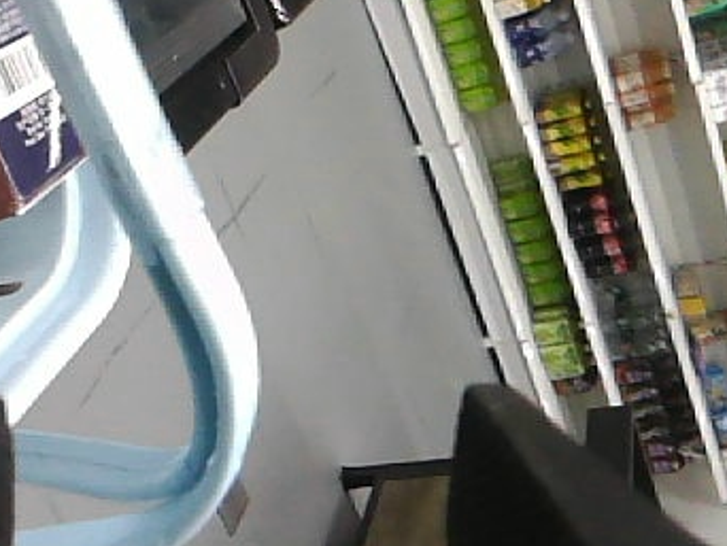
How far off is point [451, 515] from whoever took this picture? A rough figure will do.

approximately 12 centimetres

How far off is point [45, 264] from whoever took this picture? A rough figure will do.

approximately 29 centimetres

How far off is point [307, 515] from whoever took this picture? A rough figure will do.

approximately 264 centimetres

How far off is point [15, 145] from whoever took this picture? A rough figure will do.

approximately 25 centimetres

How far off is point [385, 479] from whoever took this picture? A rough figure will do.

approximately 280 centimetres

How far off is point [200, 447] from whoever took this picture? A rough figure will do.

approximately 18 centimetres

